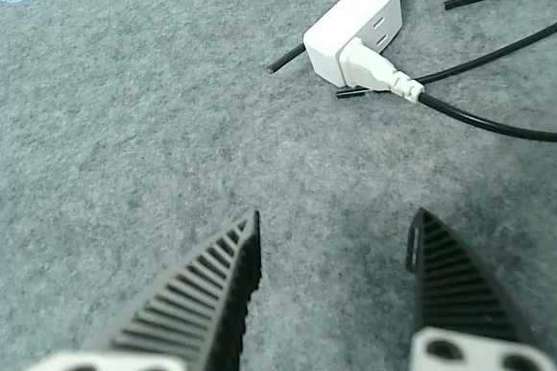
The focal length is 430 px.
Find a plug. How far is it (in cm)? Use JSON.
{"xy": [368, 13], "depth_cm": 17.3}
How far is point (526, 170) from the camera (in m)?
0.16
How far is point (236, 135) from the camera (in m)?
0.20
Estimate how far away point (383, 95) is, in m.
0.18
